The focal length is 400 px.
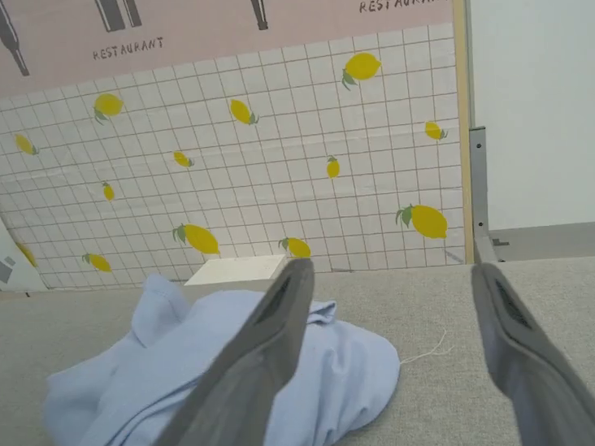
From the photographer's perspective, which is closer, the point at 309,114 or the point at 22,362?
the point at 22,362

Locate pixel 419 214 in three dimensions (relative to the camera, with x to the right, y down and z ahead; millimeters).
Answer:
(282, -20, 902)

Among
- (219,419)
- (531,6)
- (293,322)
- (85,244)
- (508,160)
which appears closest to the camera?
(219,419)

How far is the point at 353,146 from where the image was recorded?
0.885 meters

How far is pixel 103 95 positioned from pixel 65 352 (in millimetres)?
732

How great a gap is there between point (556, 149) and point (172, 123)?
925 millimetres

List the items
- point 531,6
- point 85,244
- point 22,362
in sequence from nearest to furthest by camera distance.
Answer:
1. point 22,362
2. point 531,6
3. point 85,244

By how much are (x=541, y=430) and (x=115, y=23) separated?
41.77 inches

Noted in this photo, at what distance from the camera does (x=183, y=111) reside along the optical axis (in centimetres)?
97.0

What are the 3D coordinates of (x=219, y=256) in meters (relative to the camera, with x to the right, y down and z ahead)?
(-0.199, 0.088, 1.117)

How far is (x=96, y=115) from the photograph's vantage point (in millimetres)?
1038

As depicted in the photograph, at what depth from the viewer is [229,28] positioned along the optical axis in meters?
0.862

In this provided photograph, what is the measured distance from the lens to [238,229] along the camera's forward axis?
106.5cm

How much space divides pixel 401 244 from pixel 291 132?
367 millimetres

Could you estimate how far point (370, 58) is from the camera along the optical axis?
801mm

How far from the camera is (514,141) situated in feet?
3.068

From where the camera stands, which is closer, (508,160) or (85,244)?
(508,160)

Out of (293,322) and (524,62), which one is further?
(524,62)

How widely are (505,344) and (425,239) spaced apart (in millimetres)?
885

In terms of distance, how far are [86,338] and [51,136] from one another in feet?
2.641

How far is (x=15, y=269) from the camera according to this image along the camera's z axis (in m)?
1.342

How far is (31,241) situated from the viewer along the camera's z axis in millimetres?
1276

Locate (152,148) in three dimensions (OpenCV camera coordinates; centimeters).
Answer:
(-33.3, -17.6, 103.4)
